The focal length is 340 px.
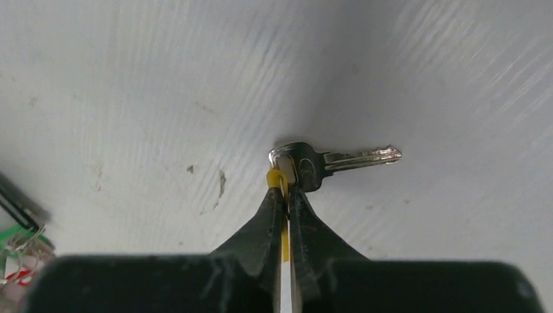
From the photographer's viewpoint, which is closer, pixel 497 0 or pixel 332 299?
pixel 332 299

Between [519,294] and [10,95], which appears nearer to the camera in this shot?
[519,294]

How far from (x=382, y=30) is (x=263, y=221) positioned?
0.07 metres

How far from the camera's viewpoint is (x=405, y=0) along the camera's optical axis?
0.10m

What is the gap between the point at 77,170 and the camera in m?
0.18

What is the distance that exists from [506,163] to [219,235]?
14.1 cm

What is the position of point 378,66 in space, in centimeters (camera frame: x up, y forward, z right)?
(3.1, 11.4, 3.5)

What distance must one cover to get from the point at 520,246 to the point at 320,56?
4.92 inches

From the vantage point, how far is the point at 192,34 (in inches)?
4.78

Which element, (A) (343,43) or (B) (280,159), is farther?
(B) (280,159)

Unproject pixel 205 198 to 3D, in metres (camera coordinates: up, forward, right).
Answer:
(-0.021, 0.172, -0.036)

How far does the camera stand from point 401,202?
146 mm

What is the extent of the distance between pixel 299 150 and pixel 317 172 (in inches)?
0.47

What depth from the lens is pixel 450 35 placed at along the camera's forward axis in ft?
0.34

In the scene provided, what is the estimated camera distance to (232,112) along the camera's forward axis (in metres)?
0.14

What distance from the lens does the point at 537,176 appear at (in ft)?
0.41

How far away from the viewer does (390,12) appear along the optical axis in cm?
10.2

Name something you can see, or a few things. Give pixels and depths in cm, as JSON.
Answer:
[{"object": "silvery key", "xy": [349, 157], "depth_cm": 13.7}]
